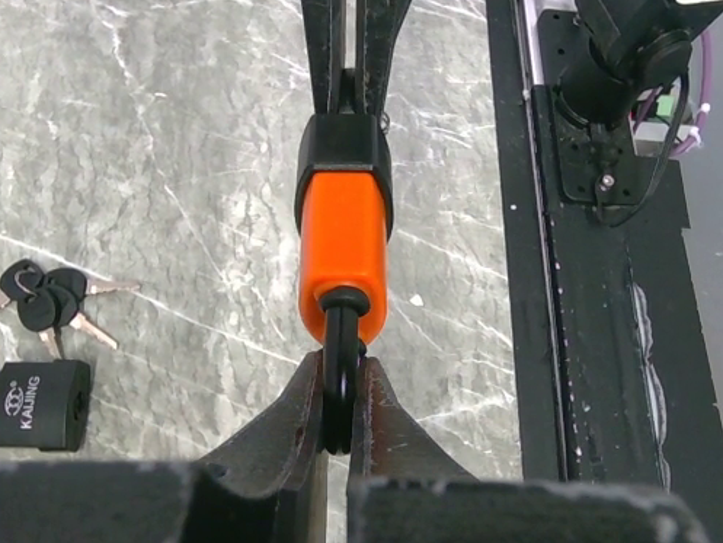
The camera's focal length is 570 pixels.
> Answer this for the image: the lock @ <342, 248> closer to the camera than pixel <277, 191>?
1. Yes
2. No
1
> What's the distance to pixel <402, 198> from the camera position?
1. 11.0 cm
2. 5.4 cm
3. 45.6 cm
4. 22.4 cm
3
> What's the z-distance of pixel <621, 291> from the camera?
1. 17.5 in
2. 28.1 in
1
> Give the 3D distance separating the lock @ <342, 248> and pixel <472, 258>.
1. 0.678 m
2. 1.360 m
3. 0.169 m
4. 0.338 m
4
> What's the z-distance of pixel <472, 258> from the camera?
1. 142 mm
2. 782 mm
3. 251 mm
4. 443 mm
4
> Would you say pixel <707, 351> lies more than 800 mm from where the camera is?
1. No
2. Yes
1
